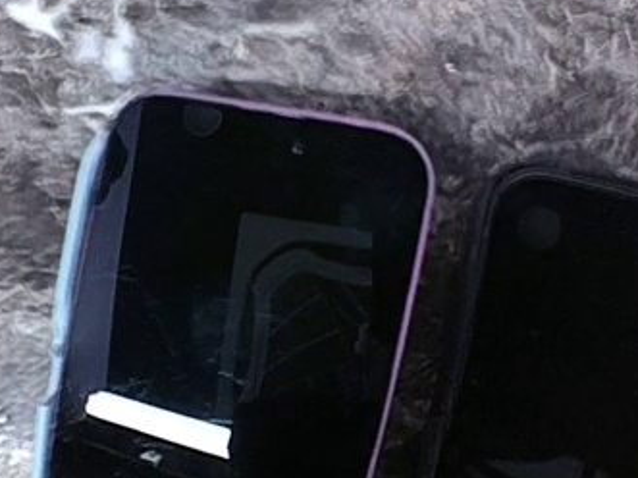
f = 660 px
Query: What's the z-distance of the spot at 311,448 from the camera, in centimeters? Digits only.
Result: 13.9
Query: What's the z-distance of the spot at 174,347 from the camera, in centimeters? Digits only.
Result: 14.2
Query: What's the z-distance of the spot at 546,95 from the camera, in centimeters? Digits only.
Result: 15.3
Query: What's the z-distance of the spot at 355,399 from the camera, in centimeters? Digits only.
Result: 14.0
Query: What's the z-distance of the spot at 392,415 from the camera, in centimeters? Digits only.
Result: 15.0
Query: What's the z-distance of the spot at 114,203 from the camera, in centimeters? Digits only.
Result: 14.6
